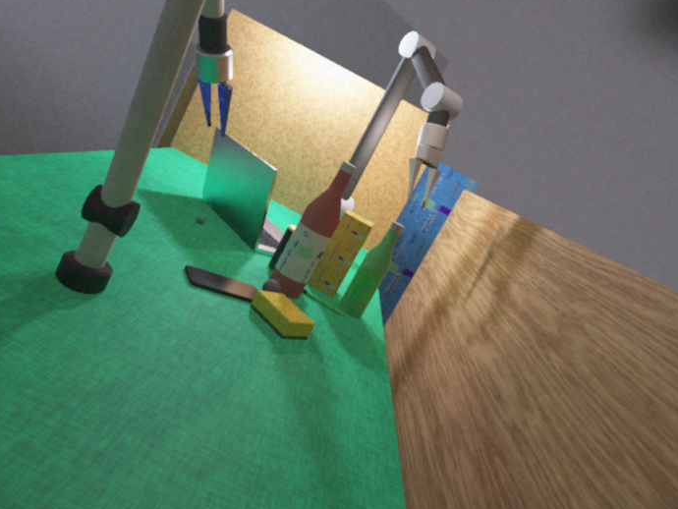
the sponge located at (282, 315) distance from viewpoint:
92 centimetres
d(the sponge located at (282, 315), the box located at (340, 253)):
37 centimetres
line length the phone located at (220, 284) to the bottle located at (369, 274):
36 centimetres
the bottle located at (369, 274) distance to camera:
120 centimetres
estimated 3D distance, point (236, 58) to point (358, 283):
114 centimetres
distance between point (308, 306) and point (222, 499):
64 centimetres
